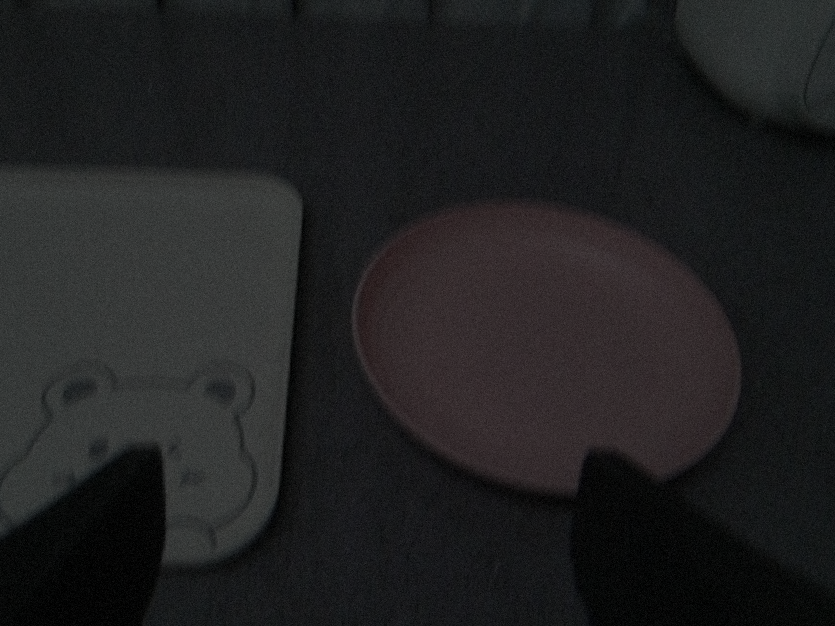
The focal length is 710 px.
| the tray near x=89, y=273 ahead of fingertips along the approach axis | 30.1 cm. |
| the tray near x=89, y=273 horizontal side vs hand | Left. |
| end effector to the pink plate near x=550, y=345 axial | 25.8 cm. |
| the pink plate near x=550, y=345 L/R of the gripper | Right. |
